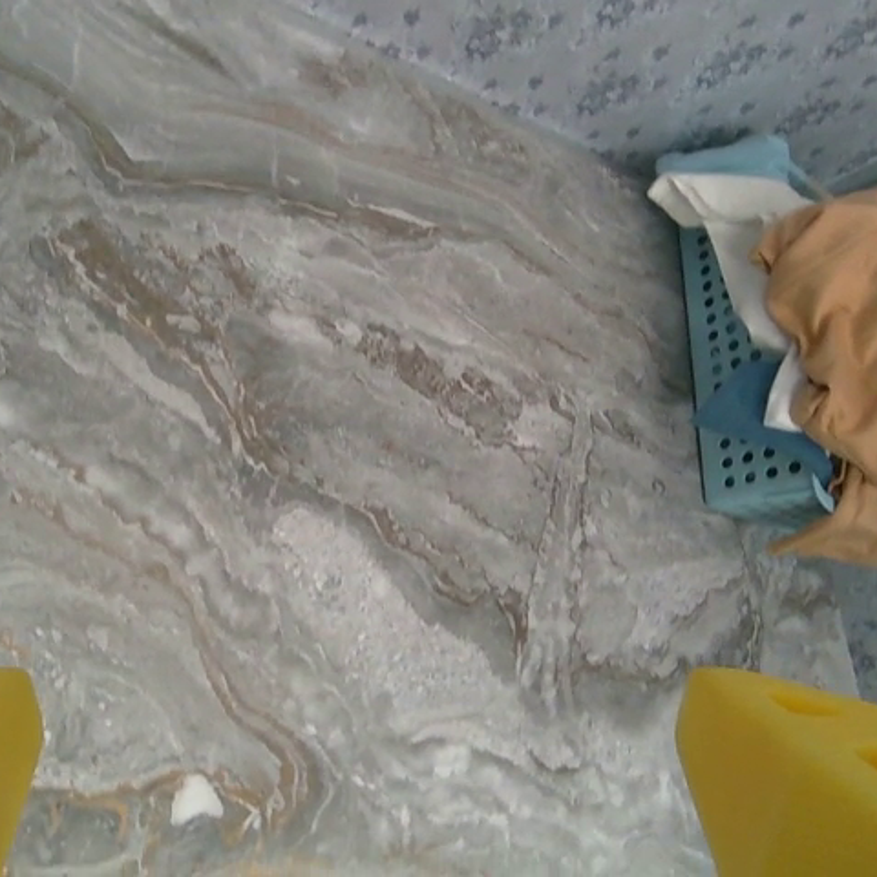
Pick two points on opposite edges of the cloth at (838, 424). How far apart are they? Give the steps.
Real span ≈ 24.8 cm
Opposite edges: (838, 198), (838, 560)
Span in the image = 560 - 198 = 362 px
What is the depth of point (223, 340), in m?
0.34
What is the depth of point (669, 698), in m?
0.45
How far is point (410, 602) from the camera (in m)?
0.36
